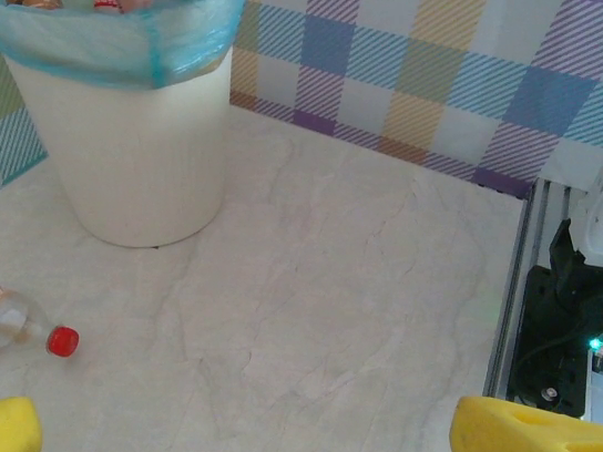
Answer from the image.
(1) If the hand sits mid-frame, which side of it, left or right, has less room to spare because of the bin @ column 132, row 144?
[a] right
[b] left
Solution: b
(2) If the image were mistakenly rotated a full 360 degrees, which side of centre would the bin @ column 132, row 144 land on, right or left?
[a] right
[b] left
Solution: b
